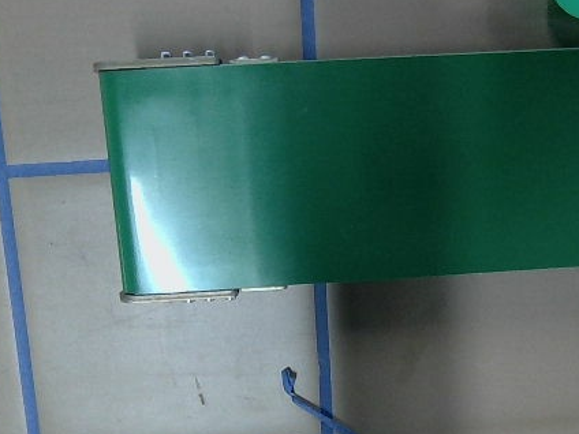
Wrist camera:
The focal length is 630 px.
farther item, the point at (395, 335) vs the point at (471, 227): point at (395, 335)
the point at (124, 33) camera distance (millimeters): 484
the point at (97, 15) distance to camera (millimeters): 483
